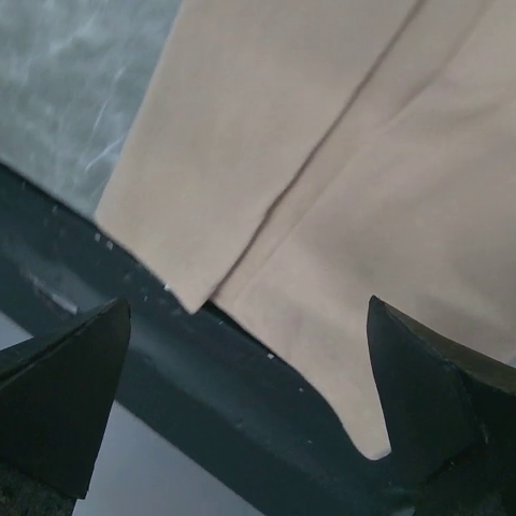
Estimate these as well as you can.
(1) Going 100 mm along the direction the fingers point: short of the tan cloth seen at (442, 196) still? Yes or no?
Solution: no
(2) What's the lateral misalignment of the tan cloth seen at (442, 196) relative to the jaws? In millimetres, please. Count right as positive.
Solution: +88
